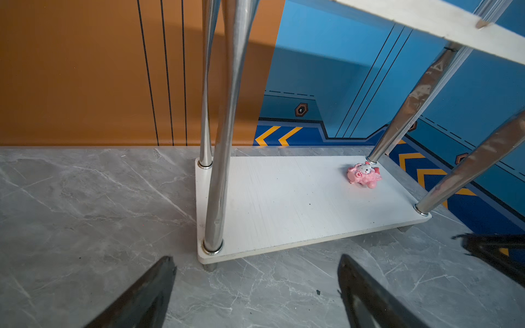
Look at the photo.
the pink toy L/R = Right
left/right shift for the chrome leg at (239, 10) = Left by 0.7 centimeters
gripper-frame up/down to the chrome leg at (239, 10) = Up by 11.1 centimeters
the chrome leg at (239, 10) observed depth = 10.1 centimeters
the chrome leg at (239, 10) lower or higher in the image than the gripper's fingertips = Higher
